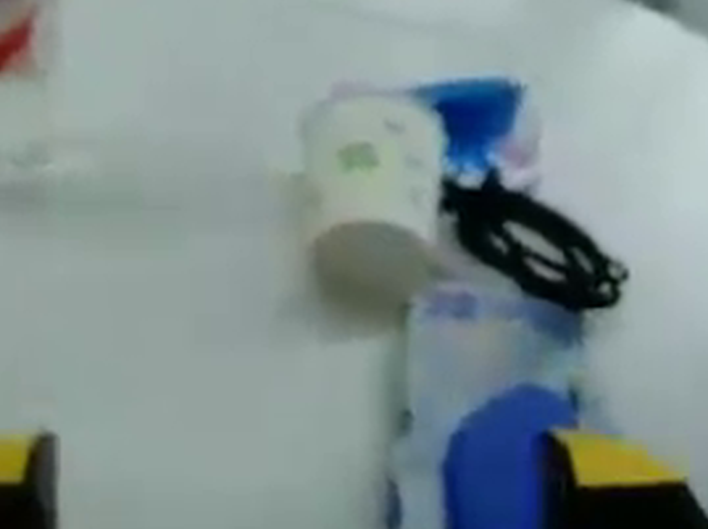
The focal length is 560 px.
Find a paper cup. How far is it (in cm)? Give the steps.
Position in the image: (369, 146)
Edge pixels: (373, 96), (373, 296)
Span in the image = 296 - 96 = 200 px
Physical span ~ 9.5 cm
Depth = focal length * physical span / span in the image = 560 * 9.5 / 200 = 26.6 cm
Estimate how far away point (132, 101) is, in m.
0.315
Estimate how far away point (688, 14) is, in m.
2.029
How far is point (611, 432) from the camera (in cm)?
23.0
